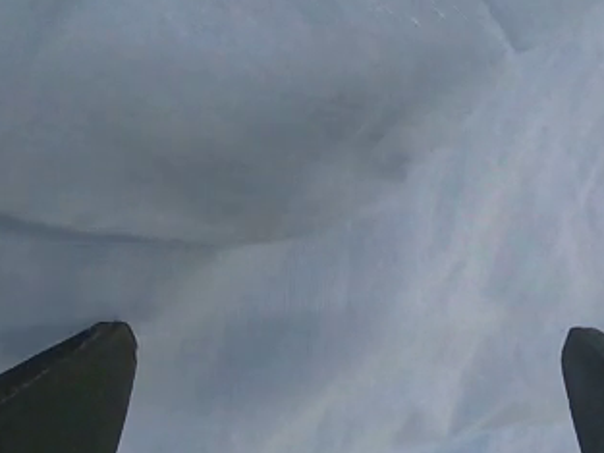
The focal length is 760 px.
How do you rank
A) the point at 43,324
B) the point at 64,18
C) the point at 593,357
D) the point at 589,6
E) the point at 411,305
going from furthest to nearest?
the point at 411,305, the point at 589,6, the point at 43,324, the point at 64,18, the point at 593,357

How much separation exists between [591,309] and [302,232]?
0.121m

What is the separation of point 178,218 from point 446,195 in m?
0.076

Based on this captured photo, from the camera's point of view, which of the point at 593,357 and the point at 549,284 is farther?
the point at 549,284

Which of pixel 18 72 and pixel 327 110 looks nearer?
pixel 18 72

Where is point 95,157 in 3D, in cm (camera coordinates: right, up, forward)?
(-4.5, 1.5, 16.9)

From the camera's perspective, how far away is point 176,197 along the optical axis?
0.181 meters

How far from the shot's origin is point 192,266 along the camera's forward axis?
191 millimetres

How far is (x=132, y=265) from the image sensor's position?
0.604 ft

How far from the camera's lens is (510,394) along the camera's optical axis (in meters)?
0.261

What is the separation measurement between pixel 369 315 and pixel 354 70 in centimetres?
7.4

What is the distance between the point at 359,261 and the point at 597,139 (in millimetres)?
83

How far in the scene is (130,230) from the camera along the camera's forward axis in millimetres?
180

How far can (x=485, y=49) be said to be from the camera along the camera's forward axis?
19.5 centimetres

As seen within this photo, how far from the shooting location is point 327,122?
0.187 metres

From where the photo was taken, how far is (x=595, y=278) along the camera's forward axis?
0.825ft

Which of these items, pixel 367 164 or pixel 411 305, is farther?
pixel 411 305

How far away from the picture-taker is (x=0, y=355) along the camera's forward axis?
181mm

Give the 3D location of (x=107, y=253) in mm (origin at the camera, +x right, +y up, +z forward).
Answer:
(-45, -6, 180)

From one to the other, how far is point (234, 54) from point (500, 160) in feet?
0.280

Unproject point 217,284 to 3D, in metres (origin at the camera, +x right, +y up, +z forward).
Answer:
(-0.021, -0.015, 0.196)

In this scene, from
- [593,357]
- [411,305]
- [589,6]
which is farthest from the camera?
[411,305]

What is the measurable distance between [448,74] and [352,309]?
0.071 meters
